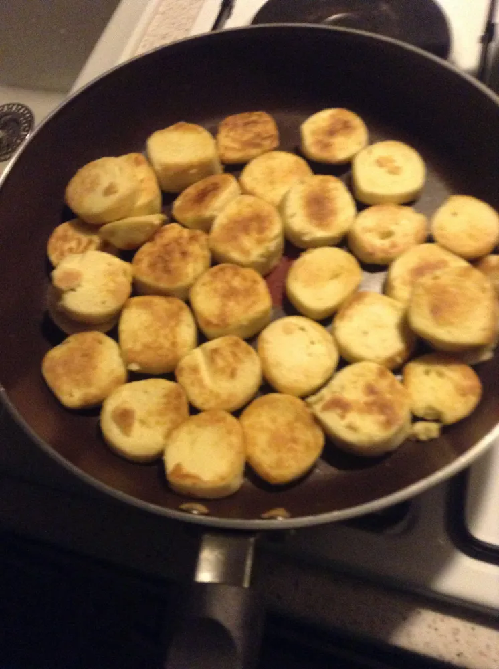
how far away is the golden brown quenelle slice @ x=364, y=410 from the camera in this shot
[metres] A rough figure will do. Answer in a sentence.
The camera is separated from the golden brown quenelle slice @ x=364, y=410 by 0.39 m.

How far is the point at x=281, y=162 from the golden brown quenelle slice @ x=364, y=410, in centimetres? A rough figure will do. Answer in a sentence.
Taking depth into account, the point at x=281, y=162 and the golden brown quenelle slice @ x=364, y=410 are 17 cm apart.

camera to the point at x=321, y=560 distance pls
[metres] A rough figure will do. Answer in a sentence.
In camera coordinates, the point at x=321, y=560 has a depth of 0.39 m.

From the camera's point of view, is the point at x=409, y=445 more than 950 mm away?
no

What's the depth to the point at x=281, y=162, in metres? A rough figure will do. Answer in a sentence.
The distance from the camera to the point at x=281, y=162 is 0.49 m.

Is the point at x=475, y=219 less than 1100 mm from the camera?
yes

